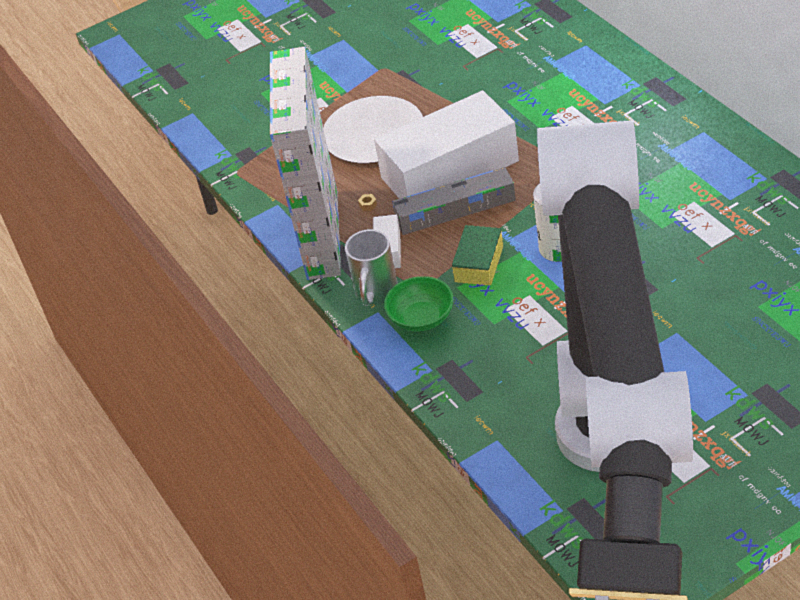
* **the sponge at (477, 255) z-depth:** 2.35 m.
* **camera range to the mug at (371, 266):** 2.30 m.
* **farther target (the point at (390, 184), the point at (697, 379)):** The point at (390, 184).
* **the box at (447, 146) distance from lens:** 2.47 m.
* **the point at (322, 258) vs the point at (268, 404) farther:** The point at (322, 258).
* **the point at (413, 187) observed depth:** 2.47 m.
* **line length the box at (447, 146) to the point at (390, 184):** 0.13 m.
